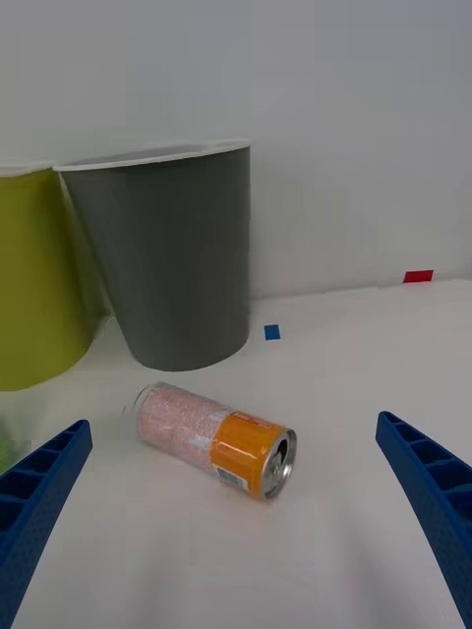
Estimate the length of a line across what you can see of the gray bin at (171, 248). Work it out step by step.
Physical size ≈ 26.6 cm
Edges: (151, 151), (188, 369)
Size in the image = √((188 - 151)² + (369 - 151)²) = 221 px
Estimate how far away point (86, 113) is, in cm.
44.5
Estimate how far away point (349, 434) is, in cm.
33.4
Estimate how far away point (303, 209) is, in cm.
52.7
